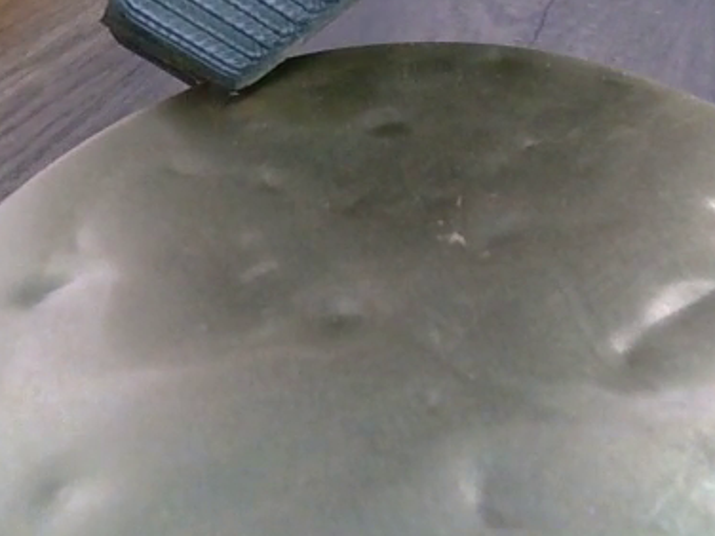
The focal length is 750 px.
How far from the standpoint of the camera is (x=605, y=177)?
0.068 meters

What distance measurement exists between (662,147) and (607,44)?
0.580 feet

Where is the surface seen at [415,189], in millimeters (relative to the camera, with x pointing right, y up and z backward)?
(6, 7, -70)

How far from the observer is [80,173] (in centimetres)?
7.2

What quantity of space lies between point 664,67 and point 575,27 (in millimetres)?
34

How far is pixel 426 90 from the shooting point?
3.10 inches

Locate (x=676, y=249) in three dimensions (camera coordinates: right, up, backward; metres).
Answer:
(0.028, 0.002, -0.062)

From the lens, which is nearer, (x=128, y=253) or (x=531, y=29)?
(x=128, y=253)

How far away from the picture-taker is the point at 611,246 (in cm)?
6.3

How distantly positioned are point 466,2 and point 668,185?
20.1 cm

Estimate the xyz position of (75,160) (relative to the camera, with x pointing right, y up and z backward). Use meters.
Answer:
(-0.027, 0.010, -0.073)

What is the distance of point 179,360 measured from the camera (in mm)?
58

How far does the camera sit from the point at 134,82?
0.213 meters

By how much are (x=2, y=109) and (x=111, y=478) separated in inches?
7.08

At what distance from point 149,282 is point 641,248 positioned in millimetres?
42

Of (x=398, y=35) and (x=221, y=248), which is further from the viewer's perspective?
(x=398, y=35)

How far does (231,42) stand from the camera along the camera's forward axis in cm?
7.3

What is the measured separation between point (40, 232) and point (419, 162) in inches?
1.36

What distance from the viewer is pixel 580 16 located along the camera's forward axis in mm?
244

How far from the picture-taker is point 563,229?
0.213 feet

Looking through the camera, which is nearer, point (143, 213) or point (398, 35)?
point (143, 213)
